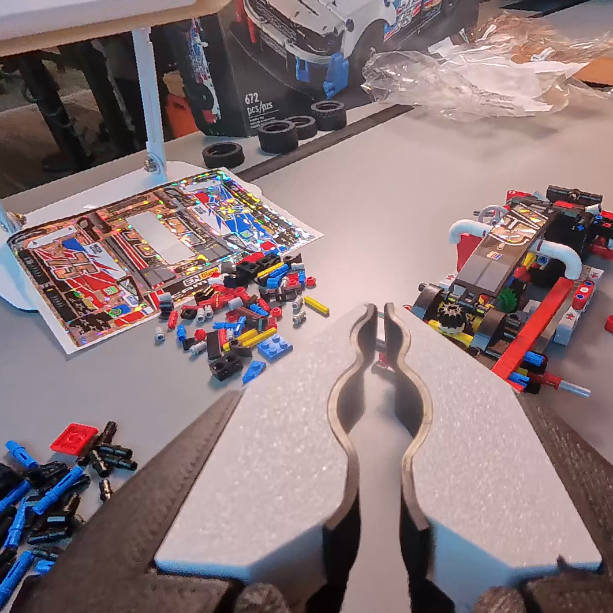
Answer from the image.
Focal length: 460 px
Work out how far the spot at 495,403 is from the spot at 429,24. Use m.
0.697 meters
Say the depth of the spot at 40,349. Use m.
0.332 meters
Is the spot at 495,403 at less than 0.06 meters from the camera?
No
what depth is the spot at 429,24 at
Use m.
0.647 meters
